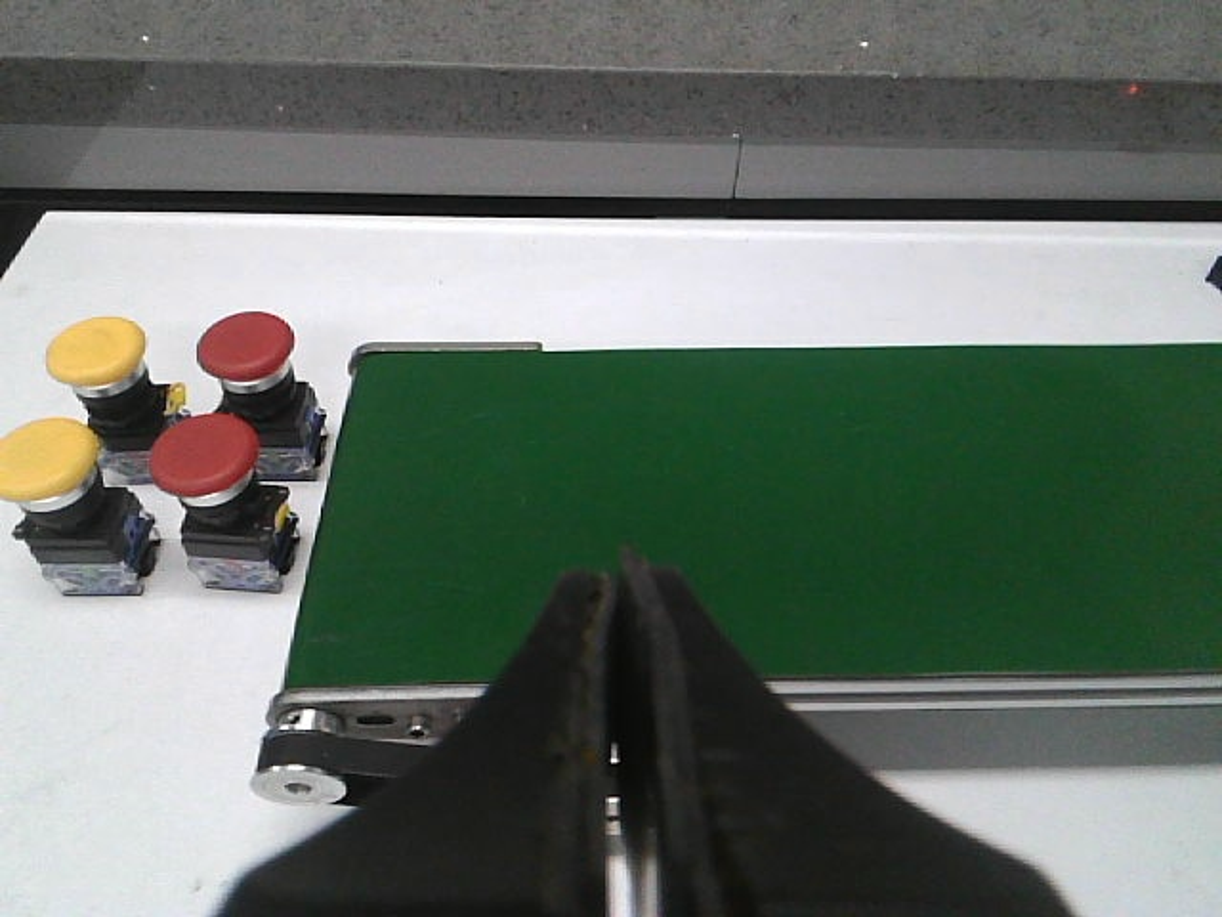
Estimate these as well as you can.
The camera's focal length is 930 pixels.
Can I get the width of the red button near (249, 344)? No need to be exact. About 37 millimetres.
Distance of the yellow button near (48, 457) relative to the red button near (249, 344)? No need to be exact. About 82 millimetres.
